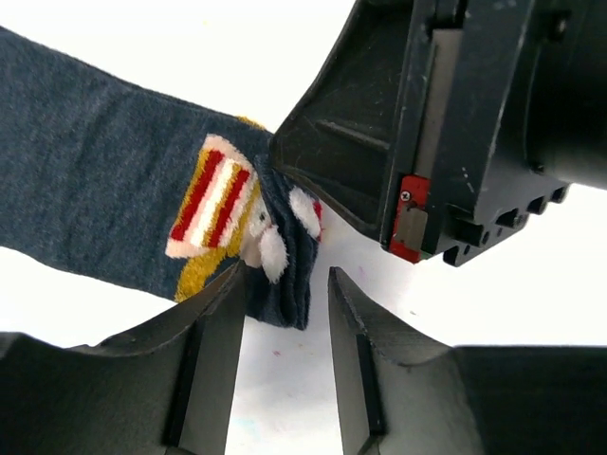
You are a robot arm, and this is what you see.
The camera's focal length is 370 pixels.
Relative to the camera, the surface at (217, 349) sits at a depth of 9.9 centimetres.
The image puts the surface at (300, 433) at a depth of 18.7 centimetres.
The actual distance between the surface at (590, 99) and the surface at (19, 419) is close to 8.9 centimetres.
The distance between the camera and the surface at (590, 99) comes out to 6.1 centimetres.
